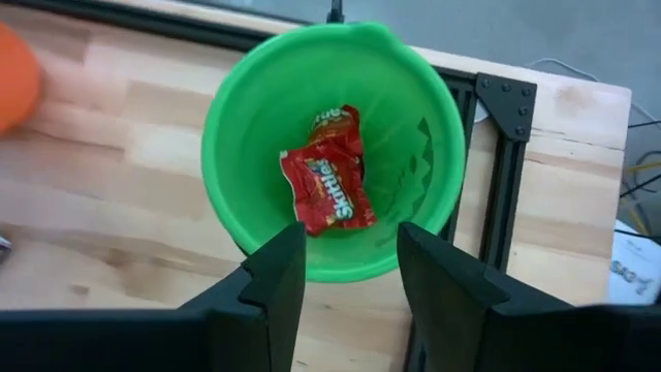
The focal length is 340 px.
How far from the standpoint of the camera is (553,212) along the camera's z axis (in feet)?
1.12

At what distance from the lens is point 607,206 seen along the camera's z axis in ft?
1.12

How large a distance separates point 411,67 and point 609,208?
0.28 m

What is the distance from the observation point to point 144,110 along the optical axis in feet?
1.16

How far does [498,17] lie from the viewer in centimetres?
123.6

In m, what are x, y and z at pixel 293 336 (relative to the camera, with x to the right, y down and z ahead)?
(-0.009, 0.039, 0.086)

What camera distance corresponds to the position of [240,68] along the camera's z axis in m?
0.22

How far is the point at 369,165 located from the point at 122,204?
0.26 metres

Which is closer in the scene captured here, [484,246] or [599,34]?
[484,246]

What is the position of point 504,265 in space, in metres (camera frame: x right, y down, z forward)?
(0.169, 0.078, 0.321)

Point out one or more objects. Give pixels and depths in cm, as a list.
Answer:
- green bucket (232,145): 23.9 cm

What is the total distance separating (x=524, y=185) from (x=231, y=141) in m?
0.29

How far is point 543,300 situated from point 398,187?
245 millimetres

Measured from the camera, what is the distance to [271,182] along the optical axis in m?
0.29

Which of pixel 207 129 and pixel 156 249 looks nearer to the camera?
pixel 207 129

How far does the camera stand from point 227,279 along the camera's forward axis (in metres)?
0.07

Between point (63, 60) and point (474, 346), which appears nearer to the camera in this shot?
point (474, 346)

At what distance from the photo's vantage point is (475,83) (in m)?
0.33
